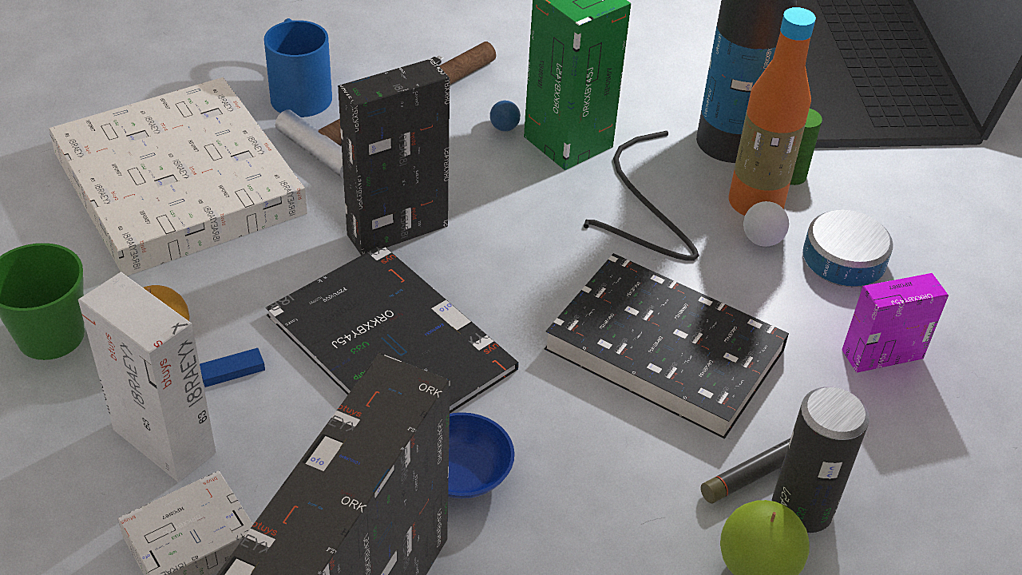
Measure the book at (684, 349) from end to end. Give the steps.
Actual size ≈ 19.3 cm
Edges: (576, 296), (759, 387)
Size in pixels = √((759 - 576)² + (387 - 296)²) = 204 px
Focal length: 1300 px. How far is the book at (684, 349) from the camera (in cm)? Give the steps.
Depth = focal length × actual size / size in pixels = 1300 × 19.3 / 204 = 123.0 cm
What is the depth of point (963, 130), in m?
1.479
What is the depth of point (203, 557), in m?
1.020
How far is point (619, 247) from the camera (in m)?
1.334
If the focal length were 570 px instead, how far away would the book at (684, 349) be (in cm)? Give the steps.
Depth = focal length × actual size / size in pixels = 570 × 19.3 / 204 = 53.9 cm
